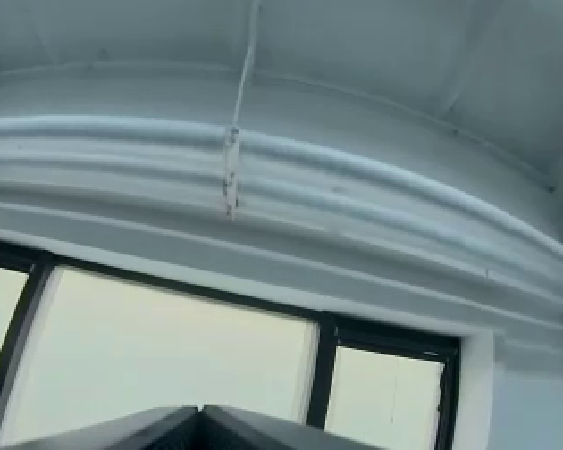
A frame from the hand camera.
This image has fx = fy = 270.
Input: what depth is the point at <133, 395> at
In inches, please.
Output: 39.9
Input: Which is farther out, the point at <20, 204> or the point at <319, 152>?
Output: point at <20, 204>
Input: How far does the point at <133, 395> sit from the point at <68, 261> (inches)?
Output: 34.6
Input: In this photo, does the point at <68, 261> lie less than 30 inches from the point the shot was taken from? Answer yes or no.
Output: no
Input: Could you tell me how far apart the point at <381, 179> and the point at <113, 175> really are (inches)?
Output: 37.8
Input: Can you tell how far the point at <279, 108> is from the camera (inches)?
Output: 63.2
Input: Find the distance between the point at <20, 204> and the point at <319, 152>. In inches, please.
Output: 60.6
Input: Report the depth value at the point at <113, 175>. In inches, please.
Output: 36.8
